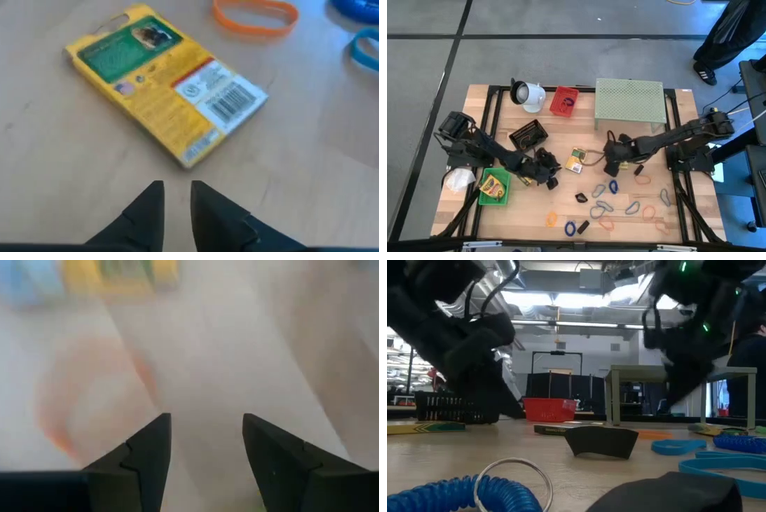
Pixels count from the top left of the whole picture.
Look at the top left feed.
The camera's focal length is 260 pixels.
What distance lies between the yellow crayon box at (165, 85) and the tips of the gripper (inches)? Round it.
Distance is 3 inches.

